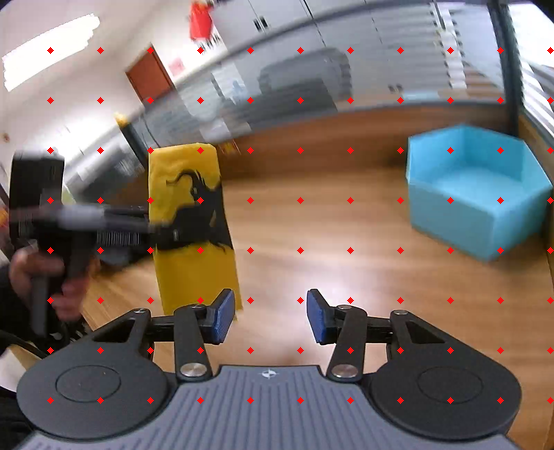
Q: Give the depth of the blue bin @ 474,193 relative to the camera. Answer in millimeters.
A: The range from the camera to the blue bin @ 474,193 is 270 millimeters.
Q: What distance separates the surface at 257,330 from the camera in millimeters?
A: Along the camera's viewing axis, the surface at 257,330 is 260 millimeters out.
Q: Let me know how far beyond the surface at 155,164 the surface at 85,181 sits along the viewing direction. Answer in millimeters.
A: Measured from the camera, the surface at 85,181 sits behind the surface at 155,164 by 711 millimeters.
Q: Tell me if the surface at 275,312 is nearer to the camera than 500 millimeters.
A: yes
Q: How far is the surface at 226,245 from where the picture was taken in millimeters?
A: Measured from the camera, the surface at 226,245 is 197 millimeters away.
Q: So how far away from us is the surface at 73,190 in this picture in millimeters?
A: From the look of it, the surface at 73,190 is 839 millimeters from the camera.
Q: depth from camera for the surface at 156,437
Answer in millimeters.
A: The camera sees the surface at 156,437 at a depth of 32 millimeters.
